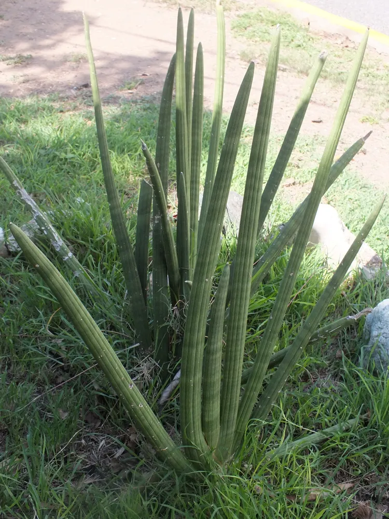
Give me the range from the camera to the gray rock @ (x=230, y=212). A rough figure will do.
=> 2.32 m
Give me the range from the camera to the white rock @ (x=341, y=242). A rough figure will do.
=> 2.26 m
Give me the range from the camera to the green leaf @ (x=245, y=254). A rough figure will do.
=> 1.46 m
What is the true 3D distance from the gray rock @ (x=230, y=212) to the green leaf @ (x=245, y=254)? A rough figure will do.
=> 0.87 m
